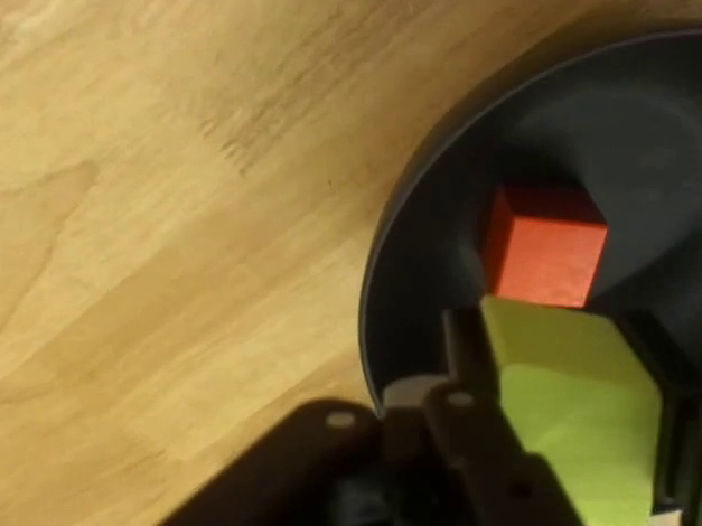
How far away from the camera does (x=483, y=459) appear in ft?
0.338

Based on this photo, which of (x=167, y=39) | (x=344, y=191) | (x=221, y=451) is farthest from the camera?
(x=221, y=451)

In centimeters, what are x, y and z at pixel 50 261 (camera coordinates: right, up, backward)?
(-10.4, 0.1, -29.2)

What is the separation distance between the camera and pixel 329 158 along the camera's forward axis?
0.277 meters

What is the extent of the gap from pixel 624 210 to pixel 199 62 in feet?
0.503

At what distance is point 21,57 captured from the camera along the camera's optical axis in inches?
10.08

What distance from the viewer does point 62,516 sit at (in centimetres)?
35.6

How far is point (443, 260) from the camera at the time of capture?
0.288 meters

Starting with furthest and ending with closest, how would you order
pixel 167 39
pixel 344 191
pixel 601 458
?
pixel 344 191 → pixel 167 39 → pixel 601 458

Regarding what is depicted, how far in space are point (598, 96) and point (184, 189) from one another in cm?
14.1

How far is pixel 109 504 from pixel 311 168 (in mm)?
177

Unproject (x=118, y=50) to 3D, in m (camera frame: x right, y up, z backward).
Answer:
(-0.071, 0.065, -0.256)

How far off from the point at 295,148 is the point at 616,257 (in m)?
0.124

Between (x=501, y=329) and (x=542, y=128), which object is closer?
(x=501, y=329)

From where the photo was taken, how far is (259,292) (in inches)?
11.93

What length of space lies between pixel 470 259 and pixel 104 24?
143 millimetres

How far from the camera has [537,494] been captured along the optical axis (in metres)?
0.095

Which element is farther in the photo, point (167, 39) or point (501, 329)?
point (167, 39)

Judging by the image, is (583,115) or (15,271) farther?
(15,271)

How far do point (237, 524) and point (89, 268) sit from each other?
0.214m

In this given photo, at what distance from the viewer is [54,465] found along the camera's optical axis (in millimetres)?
341

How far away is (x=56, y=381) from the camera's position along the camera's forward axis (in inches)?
12.55

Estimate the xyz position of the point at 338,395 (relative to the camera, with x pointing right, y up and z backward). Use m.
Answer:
(-0.005, -0.053, -0.329)
